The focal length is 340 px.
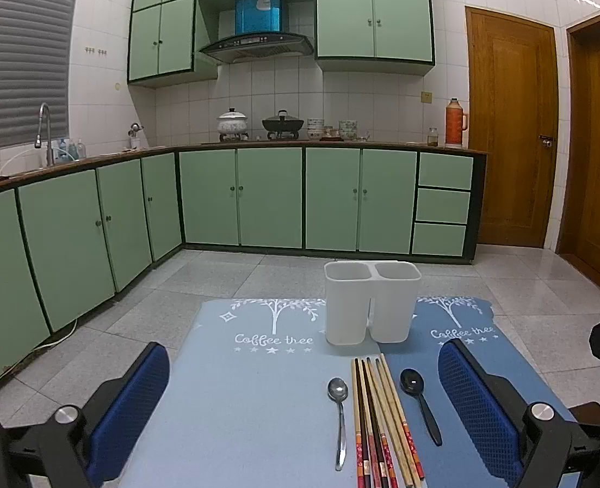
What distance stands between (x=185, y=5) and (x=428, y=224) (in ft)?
7.857

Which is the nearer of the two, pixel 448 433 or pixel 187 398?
pixel 448 433

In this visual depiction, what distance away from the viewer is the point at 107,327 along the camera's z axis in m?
1.402

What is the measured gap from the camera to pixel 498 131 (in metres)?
2.240

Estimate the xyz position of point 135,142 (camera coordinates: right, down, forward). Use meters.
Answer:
(-1.308, -0.803, 2.341)

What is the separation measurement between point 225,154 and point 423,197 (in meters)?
1.343

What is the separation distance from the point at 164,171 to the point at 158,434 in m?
2.075

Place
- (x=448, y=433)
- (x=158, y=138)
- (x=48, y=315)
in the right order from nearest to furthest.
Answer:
(x=448, y=433) < (x=48, y=315) < (x=158, y=138)

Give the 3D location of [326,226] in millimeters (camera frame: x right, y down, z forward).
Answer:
(177, -117, 2216)

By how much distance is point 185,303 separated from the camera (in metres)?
1.669

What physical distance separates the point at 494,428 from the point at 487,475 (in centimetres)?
32.1

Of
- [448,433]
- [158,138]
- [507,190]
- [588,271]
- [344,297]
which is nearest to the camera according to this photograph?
[448,433]

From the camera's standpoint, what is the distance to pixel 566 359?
1075 mm

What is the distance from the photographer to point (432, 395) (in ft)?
1.313

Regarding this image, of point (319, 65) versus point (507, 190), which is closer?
point (319, 65)

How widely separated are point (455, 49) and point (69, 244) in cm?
287.8

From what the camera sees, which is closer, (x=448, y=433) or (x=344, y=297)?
(x=448, y=433)

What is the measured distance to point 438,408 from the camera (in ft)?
1.232

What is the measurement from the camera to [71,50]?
1.569 m

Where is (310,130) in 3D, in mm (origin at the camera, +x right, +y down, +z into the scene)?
(72, -768, 2171)

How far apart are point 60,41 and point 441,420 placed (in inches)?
101.20

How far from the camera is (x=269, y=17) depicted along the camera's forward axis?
6.649ft

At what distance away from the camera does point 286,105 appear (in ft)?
8.184
